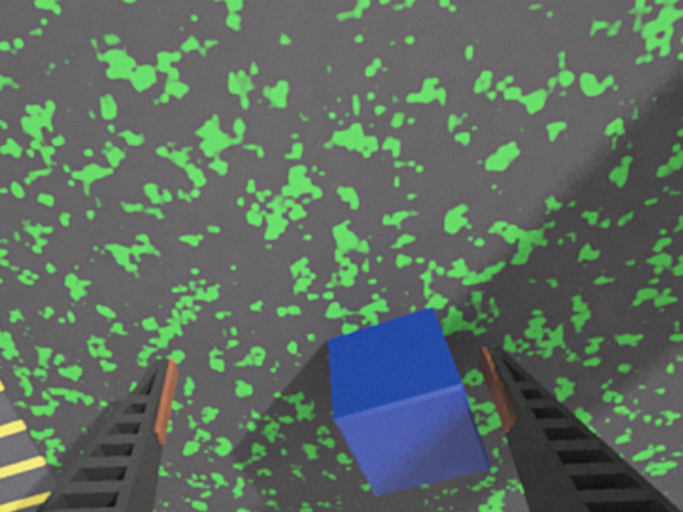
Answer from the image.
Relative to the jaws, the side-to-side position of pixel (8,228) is 101 millimetres to the left.
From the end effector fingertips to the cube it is 25 millimetres.
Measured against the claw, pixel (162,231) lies left.
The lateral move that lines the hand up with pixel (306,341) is 5 millimetres to the left.
